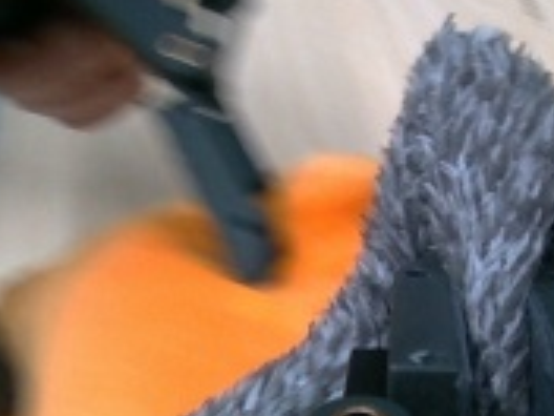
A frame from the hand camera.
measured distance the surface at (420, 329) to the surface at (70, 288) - 8.9 cm
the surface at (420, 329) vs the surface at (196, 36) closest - The surface at (420, 329)
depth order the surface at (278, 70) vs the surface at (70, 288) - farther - The surface at (278, 70)
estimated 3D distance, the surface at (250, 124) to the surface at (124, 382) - 20.6 cm
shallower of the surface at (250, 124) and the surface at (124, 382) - The surface at (124, 382)
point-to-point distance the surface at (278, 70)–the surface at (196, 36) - 19.4 cm
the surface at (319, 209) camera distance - 13.8 cm
